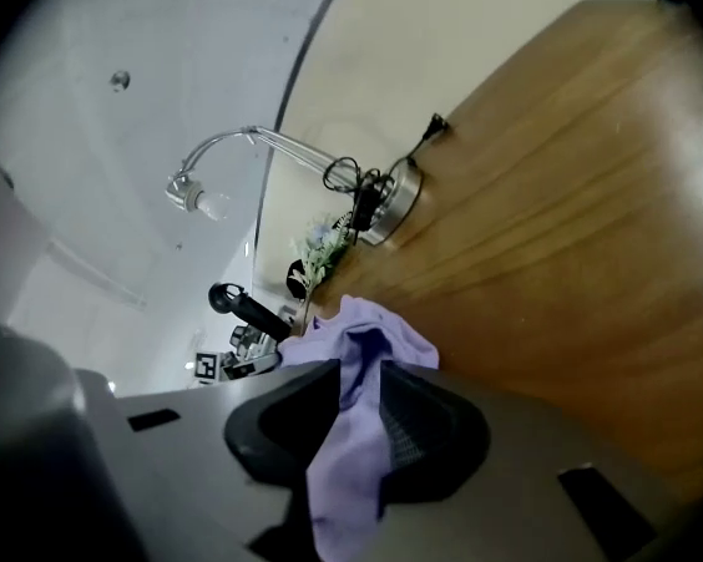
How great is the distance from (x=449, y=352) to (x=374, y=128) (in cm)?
36.0

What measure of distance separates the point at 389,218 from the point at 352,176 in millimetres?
86

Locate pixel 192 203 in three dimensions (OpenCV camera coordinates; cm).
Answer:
(-28.2, -13.1, 26.1)

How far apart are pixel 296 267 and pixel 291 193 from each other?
0.200 m

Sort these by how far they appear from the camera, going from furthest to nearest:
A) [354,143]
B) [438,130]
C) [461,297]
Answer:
[354,143], [438,130], [461,297]

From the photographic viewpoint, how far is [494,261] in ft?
0.331

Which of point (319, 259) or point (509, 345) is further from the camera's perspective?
point (319, 259)

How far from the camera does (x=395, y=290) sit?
19.0 cm

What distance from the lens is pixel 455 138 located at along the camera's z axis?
18.3cm

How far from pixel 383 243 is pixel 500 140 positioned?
0.188m

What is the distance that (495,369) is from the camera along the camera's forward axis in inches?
3.06

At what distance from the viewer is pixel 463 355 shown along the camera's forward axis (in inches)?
3.88

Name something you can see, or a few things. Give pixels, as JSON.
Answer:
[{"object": "cloth", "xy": [344, 457]}]

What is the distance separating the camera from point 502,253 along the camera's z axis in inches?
3.79

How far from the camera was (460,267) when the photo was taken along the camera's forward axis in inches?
4.93

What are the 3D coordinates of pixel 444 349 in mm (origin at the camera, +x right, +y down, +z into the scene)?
(62, 47, 115)

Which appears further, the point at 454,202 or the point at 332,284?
the point at 332,284

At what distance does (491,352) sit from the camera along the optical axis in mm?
84
